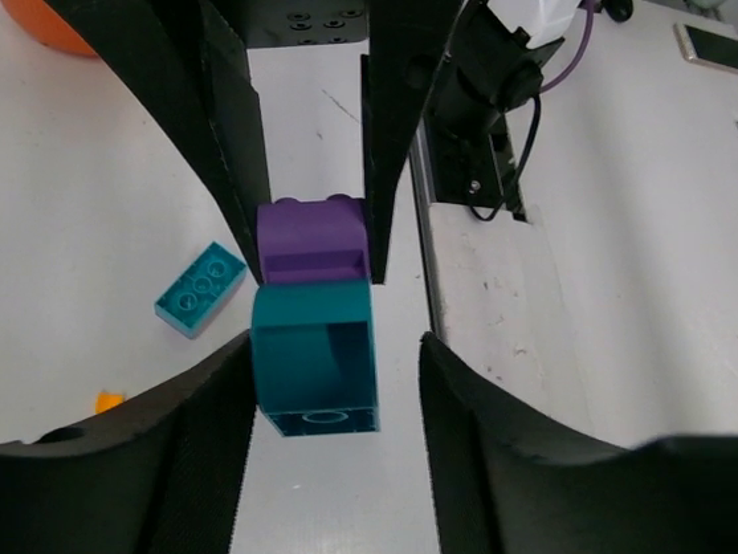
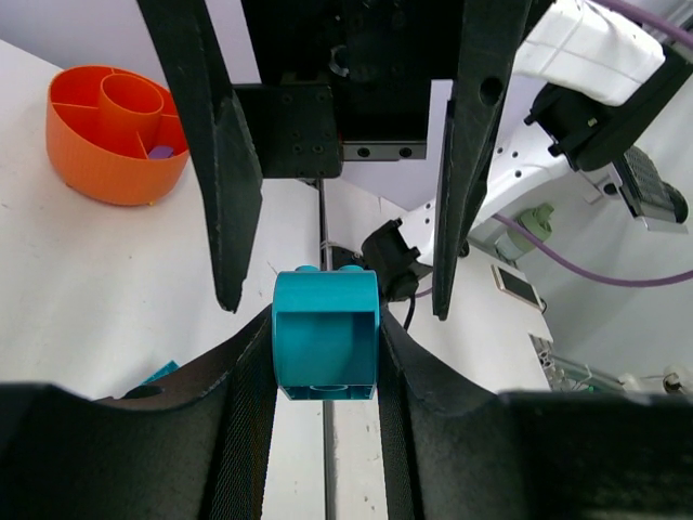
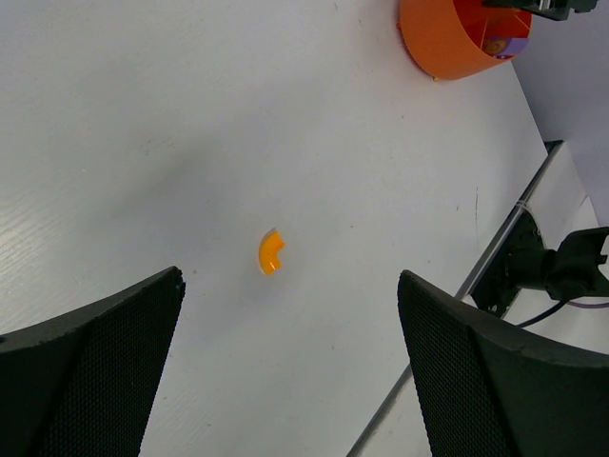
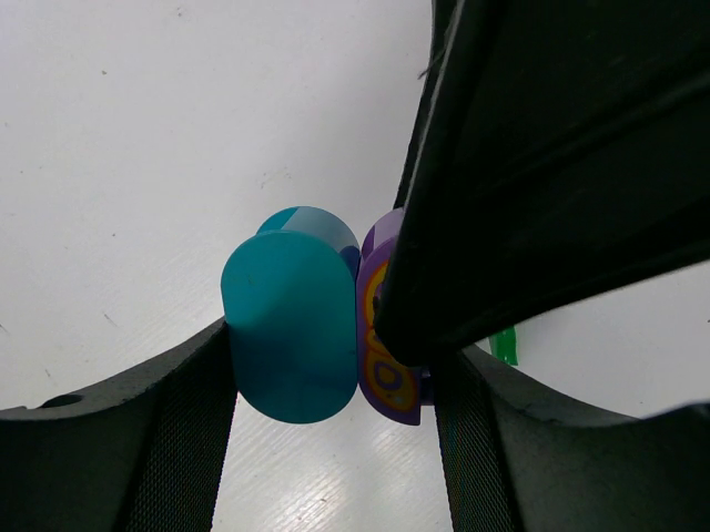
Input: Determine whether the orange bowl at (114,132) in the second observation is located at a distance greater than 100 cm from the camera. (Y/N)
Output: N
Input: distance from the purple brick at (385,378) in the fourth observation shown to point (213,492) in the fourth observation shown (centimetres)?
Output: roughly 5.6 cm
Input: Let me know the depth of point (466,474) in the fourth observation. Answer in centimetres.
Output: Approximately 9.6 cm.
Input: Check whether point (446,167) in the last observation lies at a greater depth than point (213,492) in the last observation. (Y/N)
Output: N
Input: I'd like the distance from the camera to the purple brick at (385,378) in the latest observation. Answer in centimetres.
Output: 12.4 cm or so.
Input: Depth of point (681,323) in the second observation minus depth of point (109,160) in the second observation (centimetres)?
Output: Point (681,323) in the second observation is farther by 69.7 cm.
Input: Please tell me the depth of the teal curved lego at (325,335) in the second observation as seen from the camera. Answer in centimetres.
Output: Somewhere near 12.7 cm.
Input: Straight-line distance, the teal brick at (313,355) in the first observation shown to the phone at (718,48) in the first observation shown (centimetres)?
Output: It comes to 93.2 cm.
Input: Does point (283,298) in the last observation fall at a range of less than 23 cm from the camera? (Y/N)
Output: Y
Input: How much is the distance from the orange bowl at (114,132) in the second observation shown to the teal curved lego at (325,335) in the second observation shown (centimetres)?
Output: About 43.5 cm, straight-line.
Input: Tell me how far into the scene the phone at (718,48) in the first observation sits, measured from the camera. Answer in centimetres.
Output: I'd estimate 79.3 cm.
